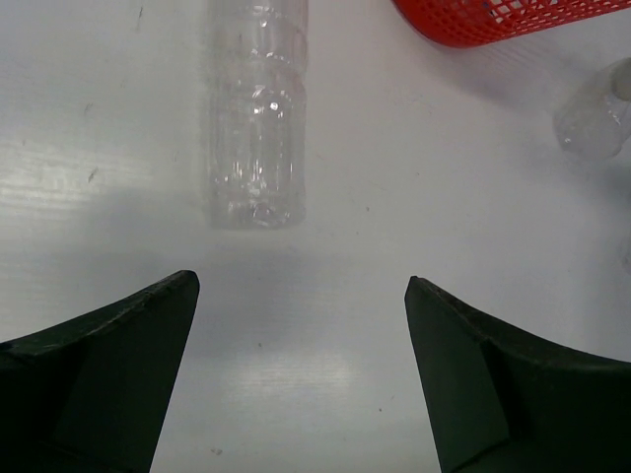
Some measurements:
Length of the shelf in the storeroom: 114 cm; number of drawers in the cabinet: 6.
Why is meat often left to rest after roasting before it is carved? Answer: Resting helps the meat keep more of its juices when it is cut.
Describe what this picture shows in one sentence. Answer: A gripper's two dark fingers are above a pale, shiny surface with a clear plastic bottle lying on it, part of a red mesh object at the top edge and another clear object at the right.
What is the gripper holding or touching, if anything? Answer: Nothing
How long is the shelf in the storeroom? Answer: The storeroom shelf is 114 cm long.
how far is it the spot at pixel (555, 150) to the bottle at (257, 129)
Round it. Use a full sentence. Answer: A straight line from the spot at pixel (555, 150) to the bottle at (257, 129) would be 0.37 m long.
